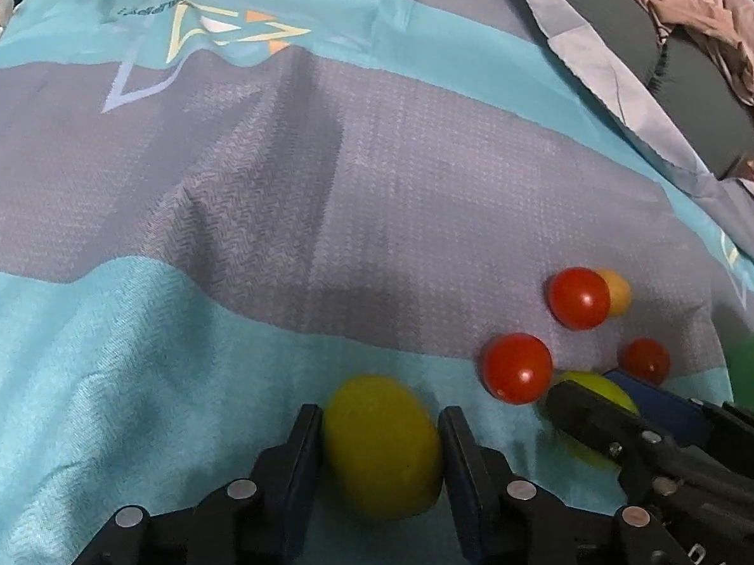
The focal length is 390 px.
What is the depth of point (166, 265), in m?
0.106
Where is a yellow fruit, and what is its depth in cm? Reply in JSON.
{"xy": [380, 438], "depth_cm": 9.9}
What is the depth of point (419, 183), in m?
0.192
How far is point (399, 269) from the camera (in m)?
0.166
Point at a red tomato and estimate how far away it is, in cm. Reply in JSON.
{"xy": [518, 367], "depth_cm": 13.7}
